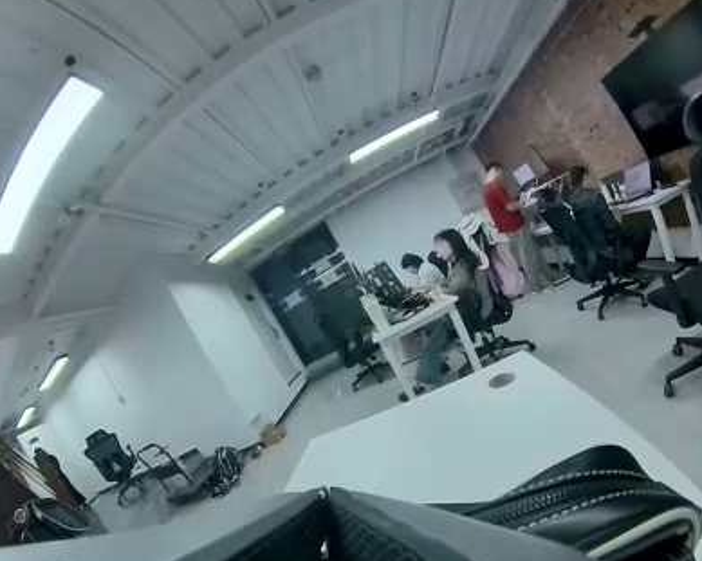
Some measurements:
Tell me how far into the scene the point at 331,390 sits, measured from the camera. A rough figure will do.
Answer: Approximately 357 centimeters.
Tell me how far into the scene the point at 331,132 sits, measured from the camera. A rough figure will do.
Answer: Approximately 311 centimeters.
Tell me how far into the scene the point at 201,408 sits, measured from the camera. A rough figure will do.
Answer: Approximately 273 centimeters.
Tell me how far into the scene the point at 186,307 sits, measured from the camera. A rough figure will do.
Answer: Approximately 299 centimeters.
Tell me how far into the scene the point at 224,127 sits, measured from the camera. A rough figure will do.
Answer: Approximately 215 centimeters.
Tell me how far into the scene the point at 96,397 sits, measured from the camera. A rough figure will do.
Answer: Approximately 280 centimeters.
